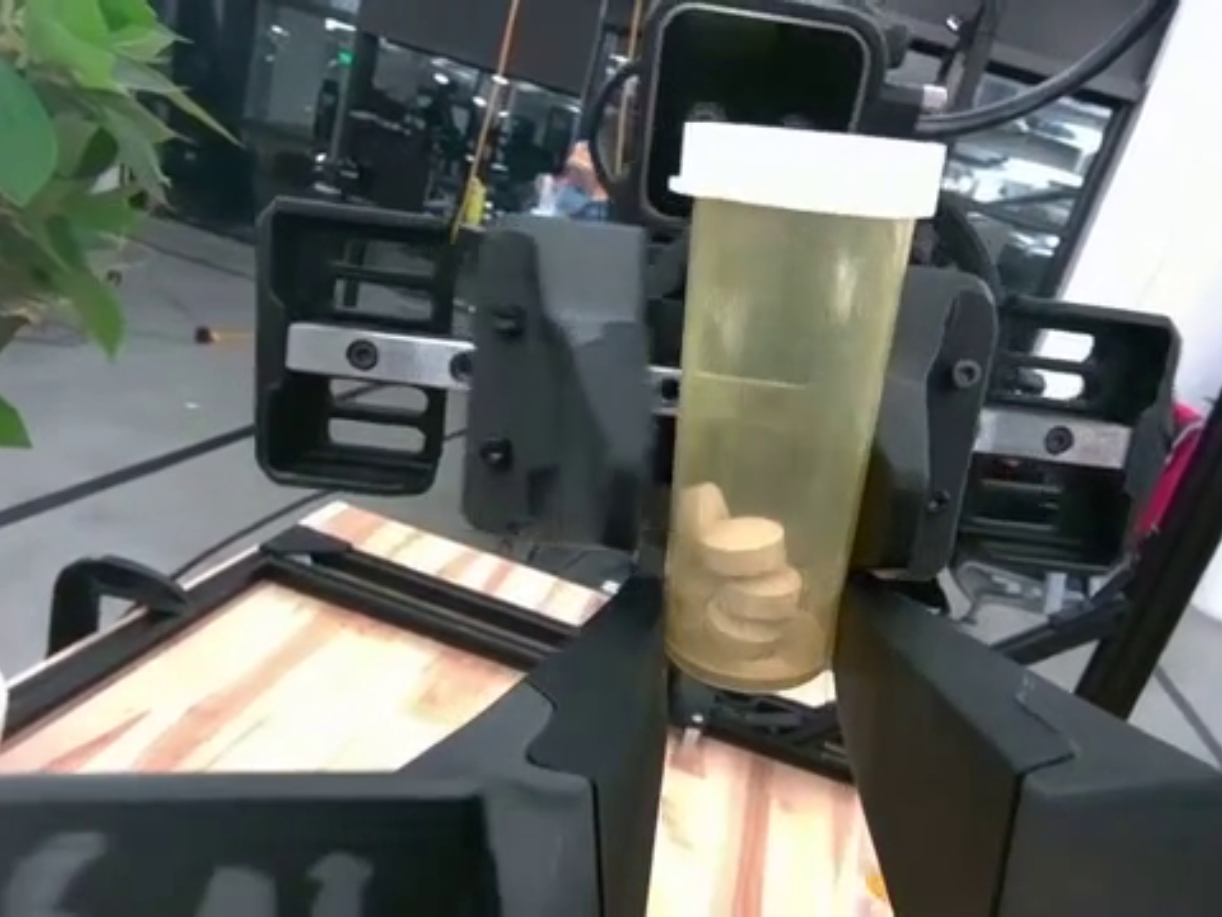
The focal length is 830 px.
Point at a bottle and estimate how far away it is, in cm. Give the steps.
Location: (787, 421)
Edges: (746, 688), (812, 134)
Size in pixels = √((812 - 746)² + (688 - 134)²) = 558 px
Real size ≈ 6.1 cm
Distance from the camera = focal length · real size / size in pixels = 830 · 6.1 / 558 = 9.1 cm
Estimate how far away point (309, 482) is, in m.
0.171
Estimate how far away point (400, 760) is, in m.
0.600
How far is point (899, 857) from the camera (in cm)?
8.0
